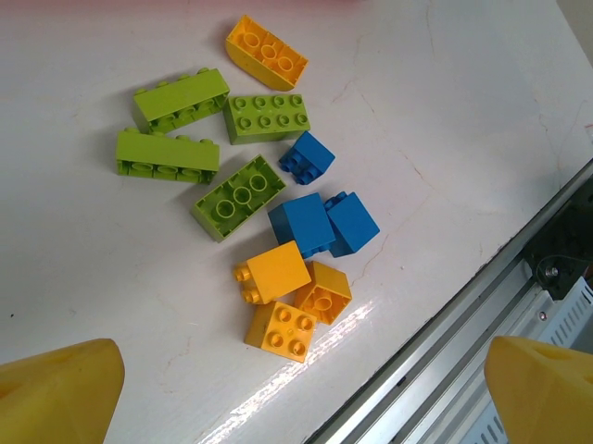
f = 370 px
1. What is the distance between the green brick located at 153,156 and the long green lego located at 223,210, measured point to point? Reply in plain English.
Estimated: 5.9 cm.
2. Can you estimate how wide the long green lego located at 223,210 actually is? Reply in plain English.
Around 3.1 cm, I'd say.
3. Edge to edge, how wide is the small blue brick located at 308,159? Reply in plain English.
I'd put it at 3.0 cm.
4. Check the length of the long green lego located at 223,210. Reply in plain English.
6.6 cm.
